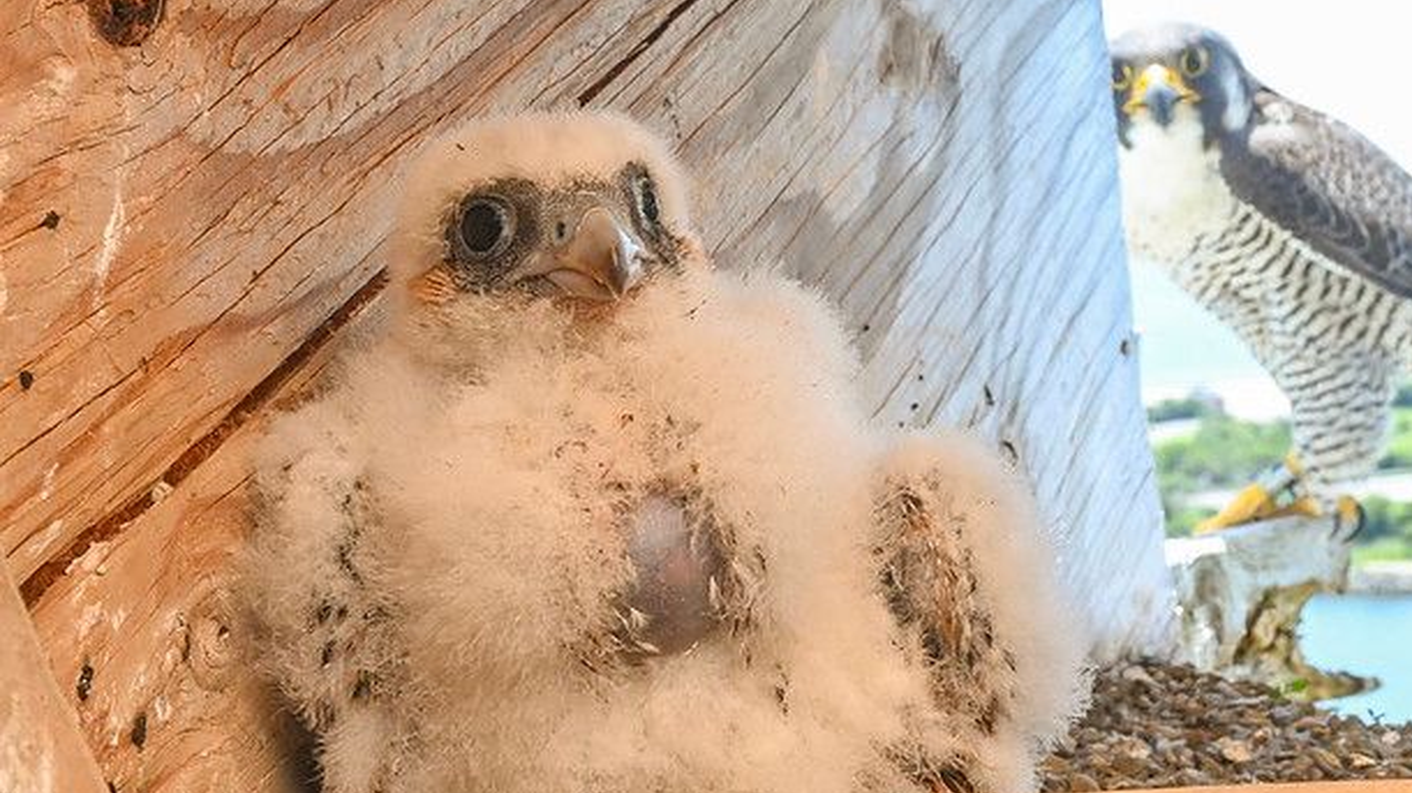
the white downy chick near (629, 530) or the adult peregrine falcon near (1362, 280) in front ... white downy chick
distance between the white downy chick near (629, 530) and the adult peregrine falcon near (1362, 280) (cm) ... 77.2
